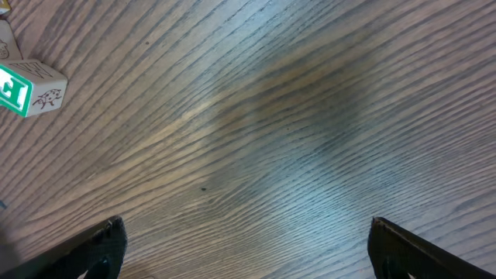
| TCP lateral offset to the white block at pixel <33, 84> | 14.7cm to the left |
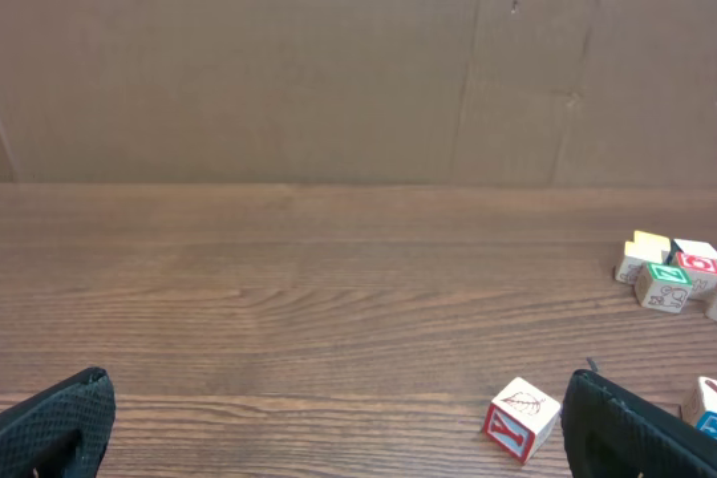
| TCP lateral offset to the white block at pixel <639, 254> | 29.4cm to the right |
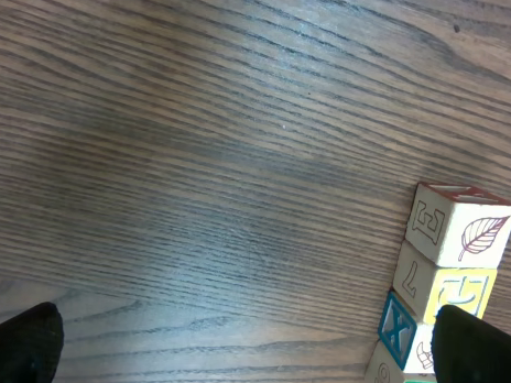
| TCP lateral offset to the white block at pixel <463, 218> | 9.4cm to the right |
